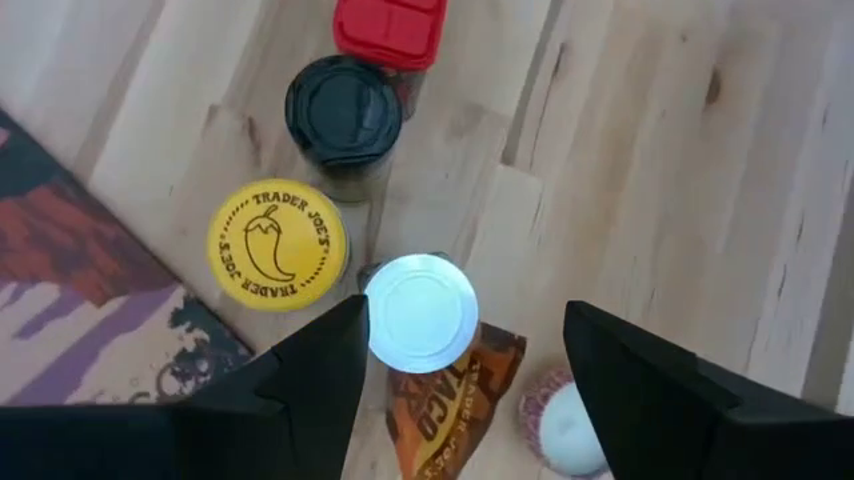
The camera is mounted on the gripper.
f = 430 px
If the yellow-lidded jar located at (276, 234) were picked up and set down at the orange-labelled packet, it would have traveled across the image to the right.
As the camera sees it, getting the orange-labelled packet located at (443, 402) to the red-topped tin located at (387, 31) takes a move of 2 cm to the left, 16 cm up and 1 cm forward.
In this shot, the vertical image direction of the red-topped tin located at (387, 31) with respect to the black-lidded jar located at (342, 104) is up.
